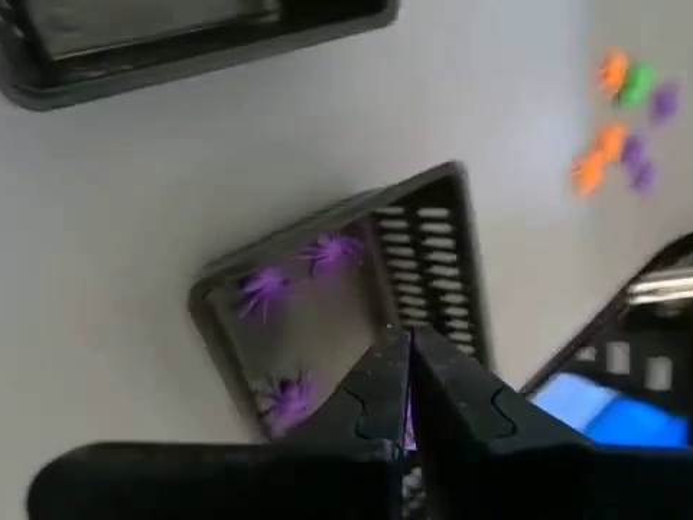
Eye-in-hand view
(1) Say the depth of the point at (39, 308). Report lengths in inches. Roughly is fine. Just the number.
Solution: 6
(2) Checking: how far is the point at (186, 122) from my camera right now, in inches? Roughly is fine. Just the number.
Solution: 7
(3) Range to the point at (338, 254), in inches? Roughly is fine. Just the number.
Solution: 9
